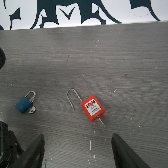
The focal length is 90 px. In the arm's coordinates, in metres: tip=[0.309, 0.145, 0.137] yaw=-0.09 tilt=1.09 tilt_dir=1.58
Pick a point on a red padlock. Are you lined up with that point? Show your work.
Red padlock: at (93, 109)
Where the gripper would land if lowered straight down: (90, 146)
Error right in the picture ≈ 0.014 m
Error up in the picture ≈ 0.067 m
Picture right, in the arm's axes = (cos(yaw), sin(yaw)) = (cos(-0.09), sin(-0.09)) = (0.996, -0.090)
Picture up, in the arm's axes = (-sin(yaw), cos(yaw)) = (0.090, 0.996)
Move = error right · picture right + error up · picture up = 0.014 · (0.996, -0.090) + 0.067 · (0.090, 0.996) = (0.020, 0.065) m
Target = tip + move = (0.309, 0.145) + (0.020, 0.065) = (0.329, 0.210) m
Length of the move = √(0.020² + 0.065²) = 0.068 m
Lined up (within 0.02 m)? 0.068 ≥ 0.02, so no
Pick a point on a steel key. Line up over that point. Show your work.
Steel key: at (101, 122)
Where the gripper would land if lowered straight down: (90, 146)
Error right in the picture ≈ 0.031 m
Error up in the picture ≈ 0.045 m
Picture right, in the arm's axes = (cos(yaw), sin(yaw)) = (cos(-0.09), sin(-0.09)) = (0.996, -0.090)
Picture up, in the arm's axes = (-sin(yaw), cos(yaw)) = (0.090, 0.996)
Move = error right · picture right + error up · picture up = 0.031 · (0.996, -0.090) + 0.045 · (0.090, 0.996) = (0.035, 0.042) m
Target = tip + move = (0.309, 0.145) + (0.035, 0.042) = (0.344, 0.187) m
Length of the move = √(0.035² + 0.042²) = 0.055 m
Lined up before moving (within 0.02 m)? 0.055 ≥ 0.02, so no
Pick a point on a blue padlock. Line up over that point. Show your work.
Blue padlock: at (23, 104)
Where the gripper would land if lowered straight down: (90, 146)
Error right in the picture ≈ -0.174 m
Error up in the picture ≈ 0.097 m
Picture right, in the arm's axes = (cos(yaw), sin(yaw)) = (cos(-0.09), sin(-0.09)) = (0.996, -0.090)
Picture up, in the arm's axes = (-sin(yaw), cos(yaw)) = (0.090, 0.996)
Move = error right · picture right + error up · picture up = -0.174 · (0.996, -0.090) + 0.097 · (0.090, 0.996) = (-0.165, 0.112) m
Target = tip + move = (0.309, 0.145) + (-0.165, 0.112) = (0.144, 0.257) m
Length of the move = √((-0.165)² + 0.112²) = 0.199 m
Lined up before moving (within 0.02 m)? 0.199 ≥ 0.02, so no
